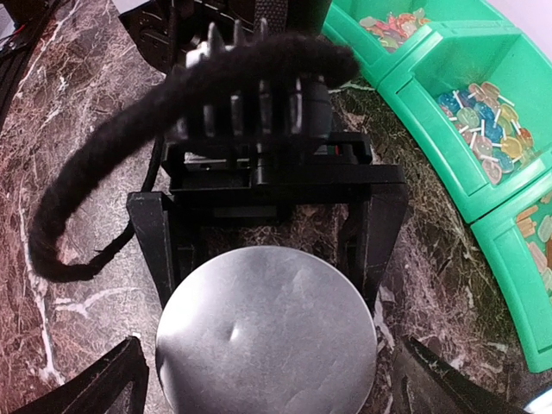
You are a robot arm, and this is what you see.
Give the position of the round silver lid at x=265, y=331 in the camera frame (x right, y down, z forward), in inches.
0.0, 1.7, 3.8
